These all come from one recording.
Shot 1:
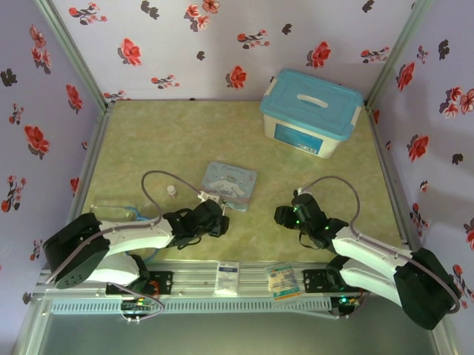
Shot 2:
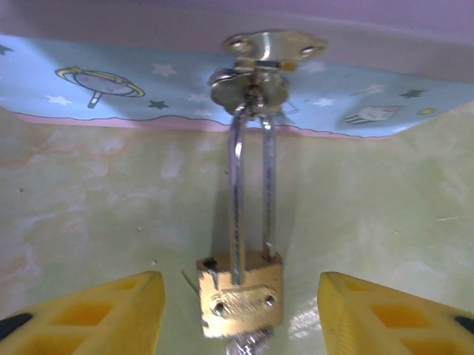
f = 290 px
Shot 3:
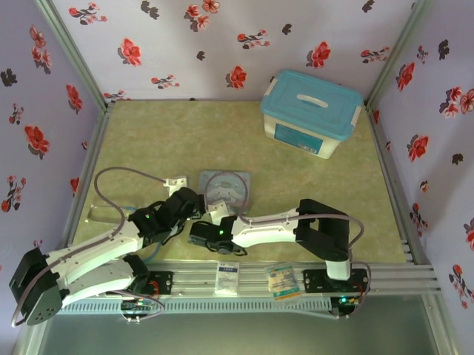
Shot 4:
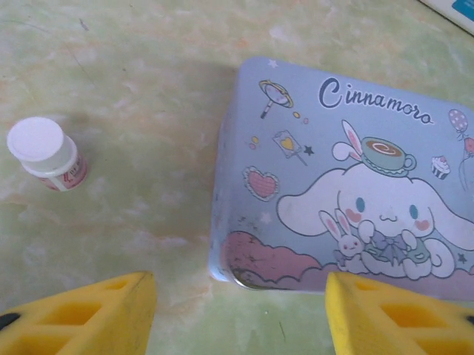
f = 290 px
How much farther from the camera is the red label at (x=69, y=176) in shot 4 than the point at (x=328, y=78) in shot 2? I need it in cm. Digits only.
9.8
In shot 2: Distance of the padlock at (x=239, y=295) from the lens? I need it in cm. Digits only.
9.8
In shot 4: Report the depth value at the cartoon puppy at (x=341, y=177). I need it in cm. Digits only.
15.9
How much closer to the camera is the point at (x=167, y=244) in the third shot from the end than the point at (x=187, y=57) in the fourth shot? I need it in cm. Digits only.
13.7
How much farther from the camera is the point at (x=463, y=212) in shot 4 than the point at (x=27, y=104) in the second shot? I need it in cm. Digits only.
8.1
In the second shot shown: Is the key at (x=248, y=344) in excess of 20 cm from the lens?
Nope
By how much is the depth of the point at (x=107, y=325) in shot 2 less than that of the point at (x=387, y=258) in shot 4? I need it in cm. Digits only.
8.9
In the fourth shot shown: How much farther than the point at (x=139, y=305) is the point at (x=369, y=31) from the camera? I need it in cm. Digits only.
24.0
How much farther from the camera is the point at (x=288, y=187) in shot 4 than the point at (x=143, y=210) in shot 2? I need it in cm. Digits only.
3.6
